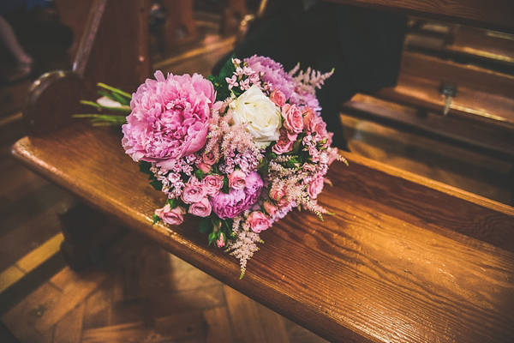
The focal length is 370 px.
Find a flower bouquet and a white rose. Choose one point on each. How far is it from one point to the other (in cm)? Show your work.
Flower bouquet: at (229, 146), depth ≈ 48.9 cm
White rose: at (258, 116), depth ≈ 47.7 cm
Offset across the image ≈ 5.4 cm
Depth offset = 48.9 - 47.7 = 1.2 cm
Distance = √(offset across the image² + depth offset²) = √(5.4² + 1.2²) = 5.5 cm
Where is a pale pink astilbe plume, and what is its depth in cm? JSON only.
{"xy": [242, 242], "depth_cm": 54.8}
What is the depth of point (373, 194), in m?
0.688
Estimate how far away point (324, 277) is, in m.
0.535
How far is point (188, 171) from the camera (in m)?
0.491
